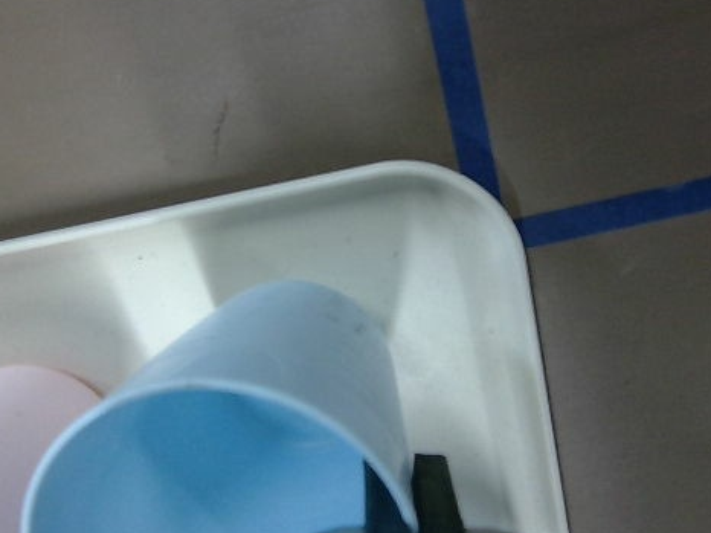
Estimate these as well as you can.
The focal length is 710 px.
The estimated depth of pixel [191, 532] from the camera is 169 mm.
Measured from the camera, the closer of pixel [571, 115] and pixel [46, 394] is pixel [571, 115].
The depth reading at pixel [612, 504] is 246 mm.
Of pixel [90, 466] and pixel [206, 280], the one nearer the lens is pixel [90, 466].
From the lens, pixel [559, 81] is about 187 mm away.
